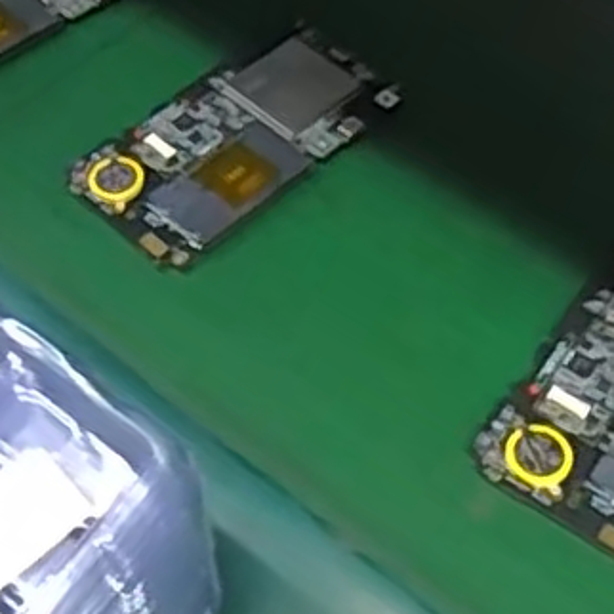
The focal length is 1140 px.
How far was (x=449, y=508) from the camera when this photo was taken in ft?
1.169

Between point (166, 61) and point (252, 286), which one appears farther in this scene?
point (166, 61)

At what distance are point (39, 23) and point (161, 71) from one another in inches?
2.32

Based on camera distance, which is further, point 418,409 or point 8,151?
point 8,151

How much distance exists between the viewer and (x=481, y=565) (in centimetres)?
34.4

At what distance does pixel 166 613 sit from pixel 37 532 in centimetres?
4.4

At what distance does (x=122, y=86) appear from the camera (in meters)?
0.460

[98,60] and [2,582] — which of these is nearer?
[2,582]

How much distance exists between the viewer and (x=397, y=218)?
42.8 centimetres

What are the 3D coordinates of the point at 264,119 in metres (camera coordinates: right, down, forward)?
(-0.017, -0.074, 0.447)

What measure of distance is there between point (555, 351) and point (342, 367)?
0.235 feet

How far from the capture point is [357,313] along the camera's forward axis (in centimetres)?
40.3

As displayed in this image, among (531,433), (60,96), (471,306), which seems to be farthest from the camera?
(60,96)

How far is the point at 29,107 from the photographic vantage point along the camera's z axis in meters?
0.453

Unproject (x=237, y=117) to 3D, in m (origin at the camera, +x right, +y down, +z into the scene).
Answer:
(-0.028, -0.075, 0.448)

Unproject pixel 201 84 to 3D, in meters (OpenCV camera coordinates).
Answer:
(-0.043, -0.090, 0.457)

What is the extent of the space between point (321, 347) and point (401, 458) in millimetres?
49

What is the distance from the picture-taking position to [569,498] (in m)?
0.356

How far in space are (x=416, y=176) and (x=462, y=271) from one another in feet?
0.165

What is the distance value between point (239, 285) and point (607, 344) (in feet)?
0.419

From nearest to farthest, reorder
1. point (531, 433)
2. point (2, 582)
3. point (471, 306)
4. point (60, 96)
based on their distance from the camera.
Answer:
1. point (2, 582)
2. point (531, 433)
3. point (471, 306)
4. point (60, 96)

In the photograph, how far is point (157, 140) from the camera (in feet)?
1.434

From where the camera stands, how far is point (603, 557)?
0.347 metres
